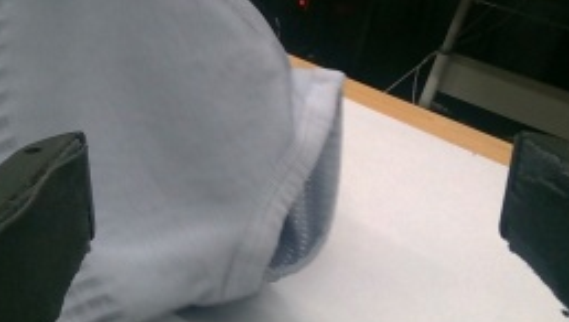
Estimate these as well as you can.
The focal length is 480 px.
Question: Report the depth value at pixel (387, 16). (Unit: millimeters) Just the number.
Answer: 1672

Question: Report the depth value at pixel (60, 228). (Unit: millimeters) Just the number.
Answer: 78

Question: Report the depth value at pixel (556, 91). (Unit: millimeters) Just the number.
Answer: 1558

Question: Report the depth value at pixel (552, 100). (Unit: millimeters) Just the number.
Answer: 1570

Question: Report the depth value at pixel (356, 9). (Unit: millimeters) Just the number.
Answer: 1716

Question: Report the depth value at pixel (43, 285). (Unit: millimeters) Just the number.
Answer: 73

